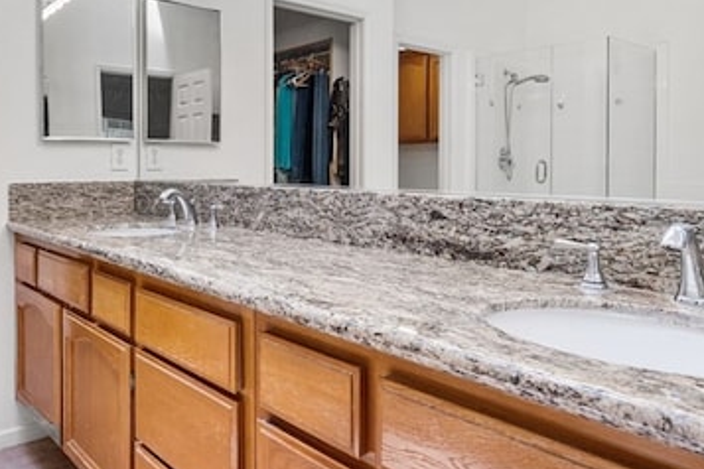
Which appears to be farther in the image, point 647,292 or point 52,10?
point 52,10

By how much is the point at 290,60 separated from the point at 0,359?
156 cm

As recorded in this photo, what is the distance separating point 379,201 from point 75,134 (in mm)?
1380

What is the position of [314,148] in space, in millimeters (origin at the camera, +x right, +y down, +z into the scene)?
(-125, -273, 1821)

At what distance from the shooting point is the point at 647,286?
3.68 ft

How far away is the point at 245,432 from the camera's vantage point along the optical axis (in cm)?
109

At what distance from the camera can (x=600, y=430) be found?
0.63 meters

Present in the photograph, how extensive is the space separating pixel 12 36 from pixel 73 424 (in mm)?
1413

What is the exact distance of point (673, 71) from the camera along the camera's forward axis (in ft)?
3.70

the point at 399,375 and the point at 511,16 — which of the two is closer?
the point at 399,375

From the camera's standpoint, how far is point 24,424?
7.17 ft

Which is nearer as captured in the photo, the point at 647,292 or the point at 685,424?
the point at 685,424

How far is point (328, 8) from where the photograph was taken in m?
1.75

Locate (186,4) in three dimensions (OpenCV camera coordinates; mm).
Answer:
(-682, -942, 2245)

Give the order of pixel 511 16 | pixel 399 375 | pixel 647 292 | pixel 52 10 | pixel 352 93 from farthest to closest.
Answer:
pixel 52 10
pixel 352 93
pixel 511 16
pixel 647 292
pixel 399 375

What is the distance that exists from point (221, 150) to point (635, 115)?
1431 millimetres

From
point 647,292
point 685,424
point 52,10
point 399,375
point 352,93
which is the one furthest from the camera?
point 52,10

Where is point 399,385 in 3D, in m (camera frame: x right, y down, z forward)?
(0.06, 0.20, 0.80)

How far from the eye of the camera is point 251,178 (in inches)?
79.7

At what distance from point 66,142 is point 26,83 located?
0.27m

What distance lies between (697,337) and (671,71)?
0.49 m

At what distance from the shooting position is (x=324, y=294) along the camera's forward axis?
0.97 m

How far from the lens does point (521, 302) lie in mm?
1004
